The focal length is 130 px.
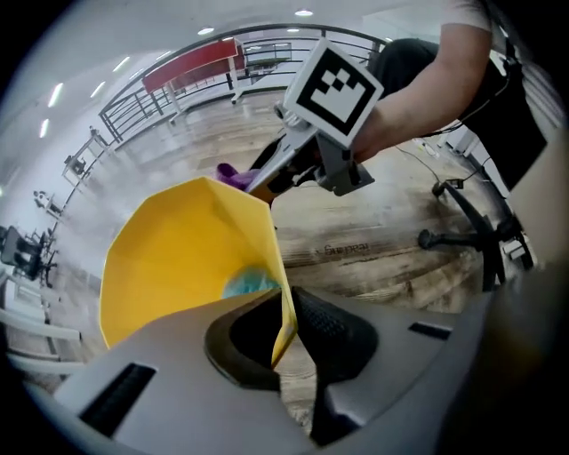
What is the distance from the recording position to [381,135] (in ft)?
0.39

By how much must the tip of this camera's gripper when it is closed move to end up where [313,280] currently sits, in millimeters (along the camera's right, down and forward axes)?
(69, 103, 235)

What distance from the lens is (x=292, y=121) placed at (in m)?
0.11

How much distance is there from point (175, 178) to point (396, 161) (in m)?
1.23

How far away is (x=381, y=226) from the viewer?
1.334 feet

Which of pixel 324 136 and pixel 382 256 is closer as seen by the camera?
pixel 324 136

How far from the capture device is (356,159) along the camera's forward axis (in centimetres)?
15.2

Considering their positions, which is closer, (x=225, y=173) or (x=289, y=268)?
(x=225, y=173)

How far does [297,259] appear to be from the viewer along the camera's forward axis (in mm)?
376

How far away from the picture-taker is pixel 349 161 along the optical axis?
0.383 feet

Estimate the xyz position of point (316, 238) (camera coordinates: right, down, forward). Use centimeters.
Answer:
(9.7, 4.8, 40.2)

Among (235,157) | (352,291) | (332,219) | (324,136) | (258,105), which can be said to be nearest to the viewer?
(324,136)

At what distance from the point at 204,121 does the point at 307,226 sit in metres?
1.46

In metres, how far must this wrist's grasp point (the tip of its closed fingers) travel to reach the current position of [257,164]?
0.17

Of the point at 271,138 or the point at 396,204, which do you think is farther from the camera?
the point at 271,138

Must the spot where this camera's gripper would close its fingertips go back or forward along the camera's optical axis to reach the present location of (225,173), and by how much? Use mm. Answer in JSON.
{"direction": "forward", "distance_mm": 61}

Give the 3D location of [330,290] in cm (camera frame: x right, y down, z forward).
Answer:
(12.2, 18.1, 32.9)

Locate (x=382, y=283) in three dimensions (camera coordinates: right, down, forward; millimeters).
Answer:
(285, 176, 323)

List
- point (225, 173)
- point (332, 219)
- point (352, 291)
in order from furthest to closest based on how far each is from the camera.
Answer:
point (332, 219) > point (352, 291) > point (225, 173)

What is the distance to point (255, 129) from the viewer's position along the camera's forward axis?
31.05 inches

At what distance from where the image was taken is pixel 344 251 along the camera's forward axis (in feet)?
1.23

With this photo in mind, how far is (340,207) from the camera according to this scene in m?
0.45

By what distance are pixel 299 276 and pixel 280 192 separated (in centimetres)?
27.4

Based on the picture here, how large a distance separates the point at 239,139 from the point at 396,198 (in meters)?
0.90

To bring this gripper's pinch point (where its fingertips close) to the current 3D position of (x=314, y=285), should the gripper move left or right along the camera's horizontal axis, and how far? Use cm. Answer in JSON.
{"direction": "right", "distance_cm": 7.0}

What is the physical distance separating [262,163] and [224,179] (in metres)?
0.06

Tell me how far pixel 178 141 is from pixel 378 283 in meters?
1.56
